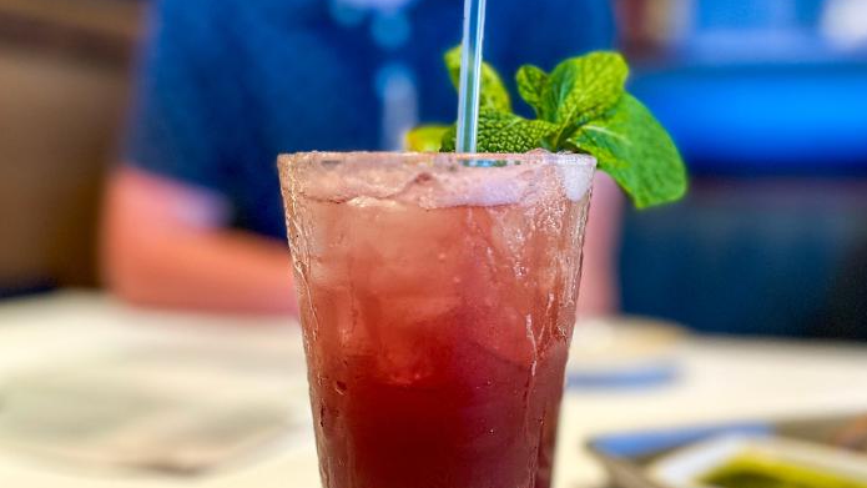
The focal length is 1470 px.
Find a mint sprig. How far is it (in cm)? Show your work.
Location: (574, 122)
Endpoints: (454, 82), (676, 150)
Apparent size = √((676 − 454)² + (150 − 82)²) = 232 px
Real size ≈ 6.7 cm
Depth = focal length × real size / apparent size = 1470 × 6.7 / 232 = 42.5 cm
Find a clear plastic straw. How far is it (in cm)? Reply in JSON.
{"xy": [474, 26], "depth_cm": 40.2}
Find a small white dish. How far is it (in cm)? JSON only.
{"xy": [847, 468], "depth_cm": 56.0}
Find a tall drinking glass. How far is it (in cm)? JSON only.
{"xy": [435, 392], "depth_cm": 41.0}
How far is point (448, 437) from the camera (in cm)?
41.1
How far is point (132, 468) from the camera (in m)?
0.617
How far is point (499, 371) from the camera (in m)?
0.412
